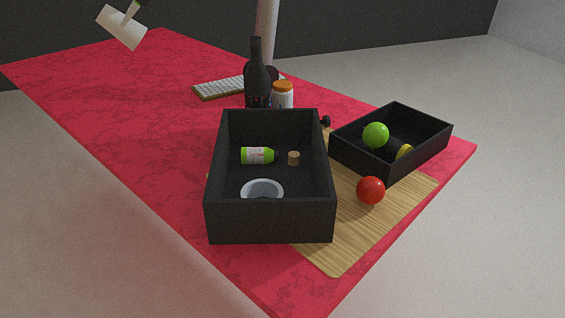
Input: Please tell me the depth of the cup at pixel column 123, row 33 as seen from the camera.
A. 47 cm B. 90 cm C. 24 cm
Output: B. 90 cm
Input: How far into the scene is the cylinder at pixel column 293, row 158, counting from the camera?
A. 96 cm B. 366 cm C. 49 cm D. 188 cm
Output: A. 96 cm
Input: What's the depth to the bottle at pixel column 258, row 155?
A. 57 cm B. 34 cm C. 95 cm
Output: C. 95 cm
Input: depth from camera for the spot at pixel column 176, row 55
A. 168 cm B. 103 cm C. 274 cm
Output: A. 168 cm
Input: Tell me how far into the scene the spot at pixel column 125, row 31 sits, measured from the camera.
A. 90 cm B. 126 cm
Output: A. 90 cm
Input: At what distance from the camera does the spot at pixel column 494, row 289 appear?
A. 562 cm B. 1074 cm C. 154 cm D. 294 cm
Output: C. 154 cm
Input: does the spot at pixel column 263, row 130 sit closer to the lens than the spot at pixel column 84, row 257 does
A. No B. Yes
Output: B. Yes
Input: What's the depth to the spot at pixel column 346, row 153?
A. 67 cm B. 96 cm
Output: B. 96 cm
